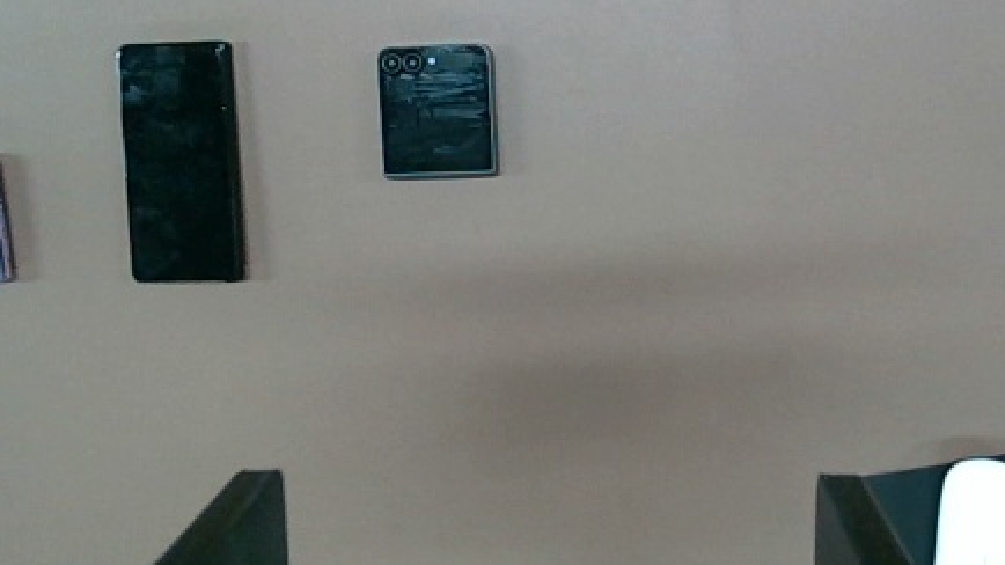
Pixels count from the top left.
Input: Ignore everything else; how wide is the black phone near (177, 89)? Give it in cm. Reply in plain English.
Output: The real-world width of the black phone near (177, 89) is close to 7.4 cm.
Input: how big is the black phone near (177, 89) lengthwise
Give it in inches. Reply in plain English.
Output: The longest side of the black phone near (177, 89) is approximately 6.2 in.
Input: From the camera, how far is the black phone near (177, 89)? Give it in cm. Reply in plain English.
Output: Looking through the camera, the black phone near (177, 89) is about 57.6 cm away.
